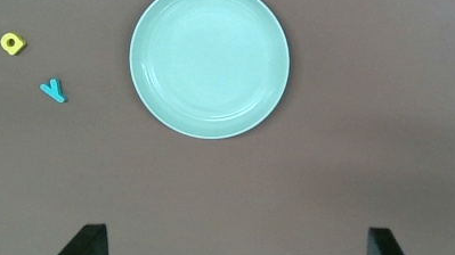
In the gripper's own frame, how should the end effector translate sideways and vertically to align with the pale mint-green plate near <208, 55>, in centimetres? left by 6.6 centimetres; up by 4.0 centimetres
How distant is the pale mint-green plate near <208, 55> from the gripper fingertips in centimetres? 41.9 centimetres
